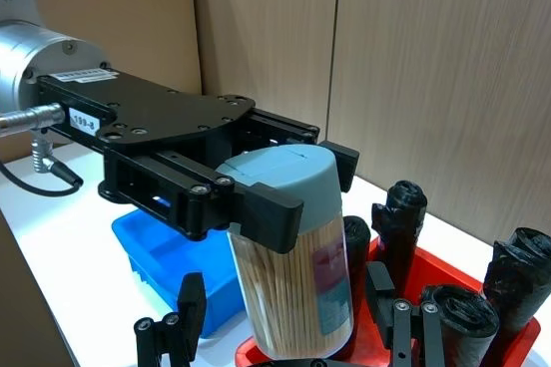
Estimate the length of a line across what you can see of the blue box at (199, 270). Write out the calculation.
Real size: about 18.1 cm
Endpoints: (136, 210), (240, 309)
Apparent size = sqrt((240 - 136)^2 + (309 - 210)^2) = 144 px
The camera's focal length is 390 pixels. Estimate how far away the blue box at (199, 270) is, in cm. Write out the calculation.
Depth = focal length * real size / apparent size = 390 * 18.1 / 144 = 49.0 cm
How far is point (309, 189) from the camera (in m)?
0.140
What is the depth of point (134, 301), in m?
0.472
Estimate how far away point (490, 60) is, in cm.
47.6
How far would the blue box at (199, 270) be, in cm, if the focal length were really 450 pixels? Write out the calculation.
Depth = focal length * real size / apparent size = 450 * 18.1 / 144 = 56.6 cm
